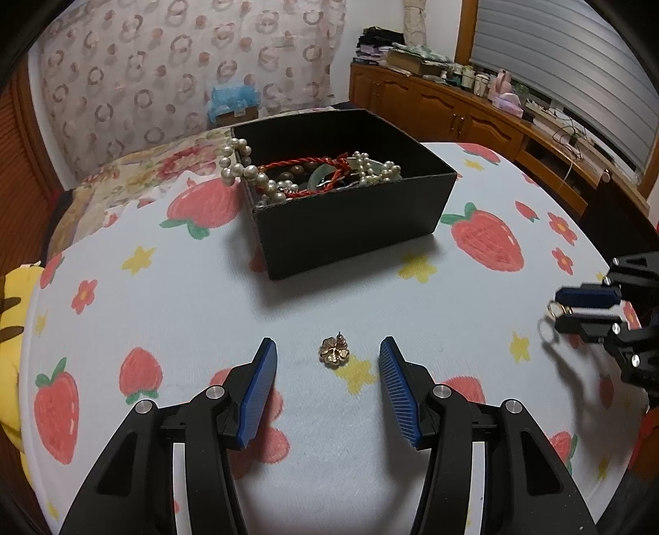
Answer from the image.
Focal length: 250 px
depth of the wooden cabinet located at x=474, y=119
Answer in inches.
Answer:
approx. 38.3 inches
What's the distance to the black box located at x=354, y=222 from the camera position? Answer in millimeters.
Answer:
approx. 139 millimeters
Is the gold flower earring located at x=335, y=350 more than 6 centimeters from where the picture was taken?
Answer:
yes
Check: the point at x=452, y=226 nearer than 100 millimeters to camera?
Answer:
no
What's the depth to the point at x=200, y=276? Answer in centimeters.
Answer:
approx. 15.4 centimeters
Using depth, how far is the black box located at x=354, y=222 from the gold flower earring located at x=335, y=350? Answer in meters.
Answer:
approx. 0.070 meters
